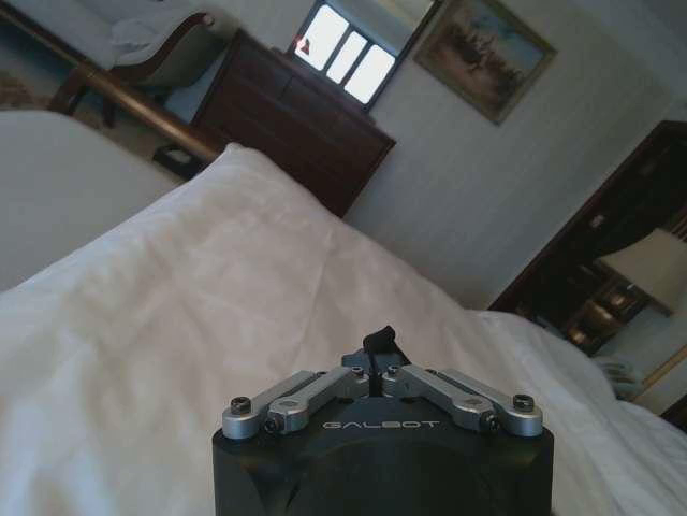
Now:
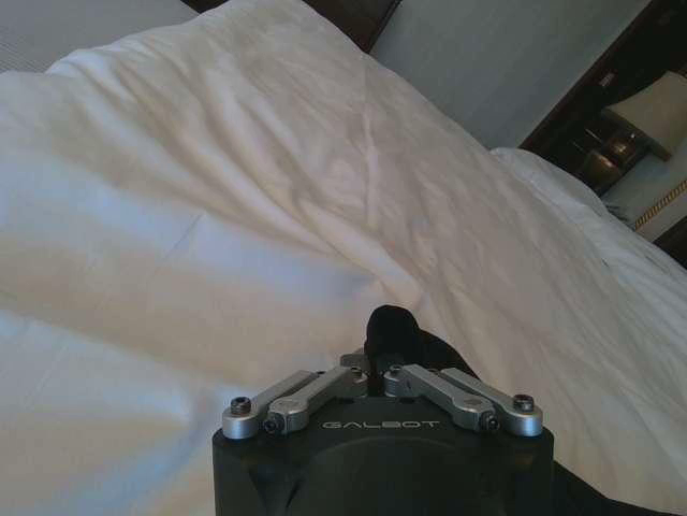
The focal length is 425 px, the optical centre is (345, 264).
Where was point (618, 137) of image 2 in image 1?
[614, 289]
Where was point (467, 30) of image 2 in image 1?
[458, 171]
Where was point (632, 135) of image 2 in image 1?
[629, 287]
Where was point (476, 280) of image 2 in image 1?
out of view
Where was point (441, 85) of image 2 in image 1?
[434, 219]
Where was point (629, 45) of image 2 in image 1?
[615, 191]
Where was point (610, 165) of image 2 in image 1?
[608, 317]
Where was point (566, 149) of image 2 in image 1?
[562, 285]
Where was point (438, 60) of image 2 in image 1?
[430, 196]
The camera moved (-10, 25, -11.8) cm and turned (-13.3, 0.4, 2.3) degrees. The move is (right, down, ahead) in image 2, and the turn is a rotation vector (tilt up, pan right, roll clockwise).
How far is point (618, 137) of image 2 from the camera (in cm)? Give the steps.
Match in image 1: (614, 289)
Lens distortion: small
Without the rotation = (614, 289) rotated by (13.3, -0.4, -2.3) degrees = (613, 179)
Disparity in y = 179 - 137 = 42 px
Pixels from centre = 179 - 264 = -85 px
Depth = (focal length × move down - pixels from centre × move ahead) / disparity = (425 × 25 - (-85) × (-11.8)) / 42 = (10625 - 1003) / 42 = 9622 / 42 = 229.1 cm
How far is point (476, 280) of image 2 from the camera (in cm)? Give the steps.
Match in image 1: out of view, so can't triangulate
Estimated depth ≈ 47.0 cm
